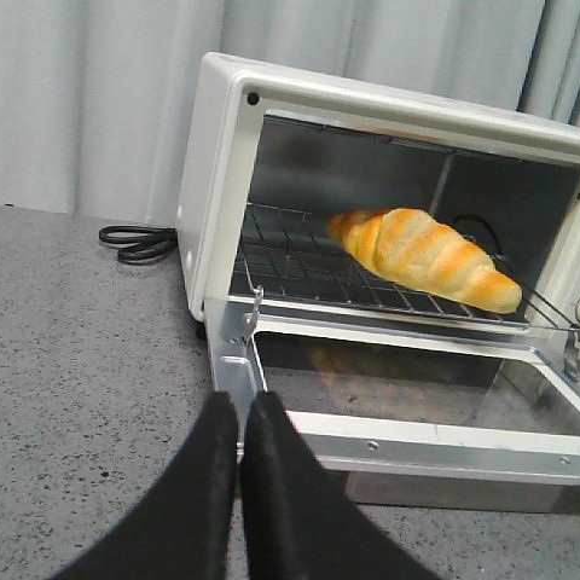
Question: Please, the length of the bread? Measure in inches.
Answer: ~6.0 inches

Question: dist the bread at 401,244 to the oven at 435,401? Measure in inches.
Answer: ~4.7 inches

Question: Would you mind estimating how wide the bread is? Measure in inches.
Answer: ~2.1 inches

